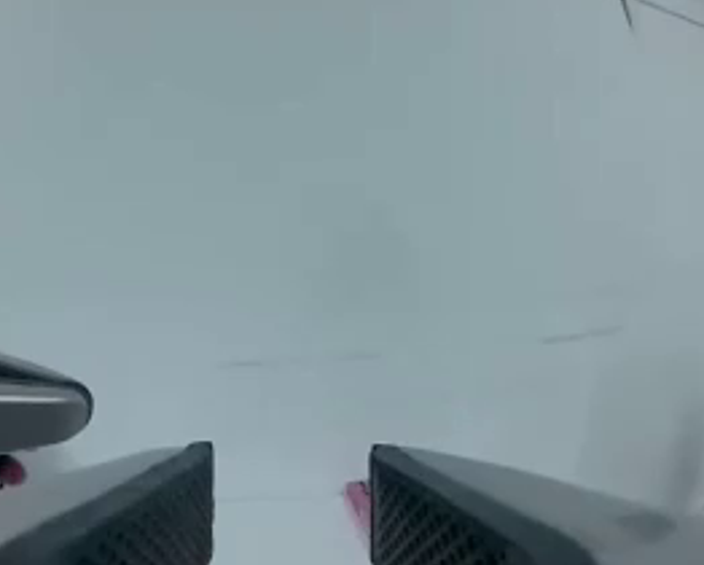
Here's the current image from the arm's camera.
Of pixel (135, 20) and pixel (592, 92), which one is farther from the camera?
Pixel (592, 92), I'd say.
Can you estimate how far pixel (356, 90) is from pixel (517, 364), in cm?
The distance is about 76.8 cm.
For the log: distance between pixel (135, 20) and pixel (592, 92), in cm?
Around 127.6 cm, point to point.
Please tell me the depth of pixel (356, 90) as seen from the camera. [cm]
91.0 cm, roughly.
